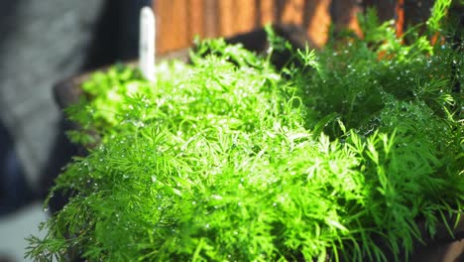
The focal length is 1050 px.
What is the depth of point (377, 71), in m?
0.929
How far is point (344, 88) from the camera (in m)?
0.923
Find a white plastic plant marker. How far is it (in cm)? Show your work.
Position in the image: (147, 43)
Edge pixels: (146, 6), (150, 80)
Apparent size = sqrt((150 - 146)^2 + (80 - 6)^2) = 74 px
Real size ≈ 8.0 cm
Depth = focal length * real size / apparent size = 1050 * 8.0 / 74 = 113.5 cm
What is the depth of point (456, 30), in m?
0.915
